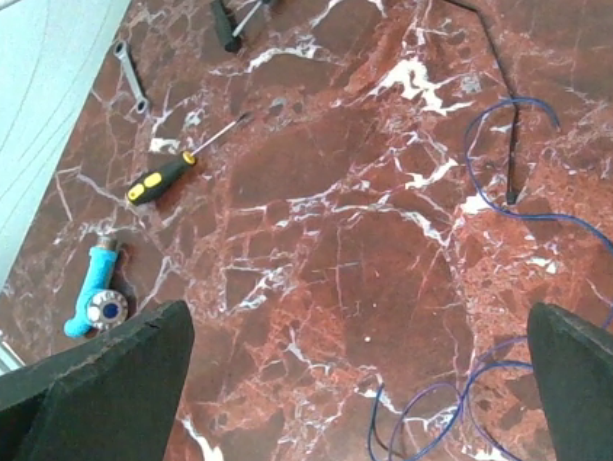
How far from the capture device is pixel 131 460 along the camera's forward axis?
11.6 cm

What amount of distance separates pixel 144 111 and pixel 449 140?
1.301ft

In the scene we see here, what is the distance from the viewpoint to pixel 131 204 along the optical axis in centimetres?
63.8

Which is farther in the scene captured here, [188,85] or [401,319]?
[188,85]

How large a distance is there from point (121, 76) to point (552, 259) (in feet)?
1.910

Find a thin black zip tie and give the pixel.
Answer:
(455, 2)

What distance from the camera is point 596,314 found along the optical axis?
1.036ft

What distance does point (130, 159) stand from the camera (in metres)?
0.665

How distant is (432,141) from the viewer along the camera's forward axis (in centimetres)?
42.0

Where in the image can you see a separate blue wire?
(493, 444)

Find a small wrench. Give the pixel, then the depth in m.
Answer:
(128, 70), 0.712 m

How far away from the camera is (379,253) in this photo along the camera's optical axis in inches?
16.57

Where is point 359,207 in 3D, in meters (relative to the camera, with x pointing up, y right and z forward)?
(0.018, 0.042, 0.445)

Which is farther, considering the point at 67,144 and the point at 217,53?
the point at 67,144

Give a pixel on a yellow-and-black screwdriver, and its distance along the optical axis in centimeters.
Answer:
(172, 173), 58.4 centimeters

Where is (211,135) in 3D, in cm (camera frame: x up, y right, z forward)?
(9.4, -9.4, 58.6)

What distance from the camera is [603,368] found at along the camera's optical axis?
0.098m

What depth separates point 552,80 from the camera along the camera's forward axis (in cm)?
37.4

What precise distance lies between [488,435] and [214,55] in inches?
18.51

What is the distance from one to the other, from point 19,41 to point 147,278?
1.253 feet

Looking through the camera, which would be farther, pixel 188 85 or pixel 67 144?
pixel 67 144
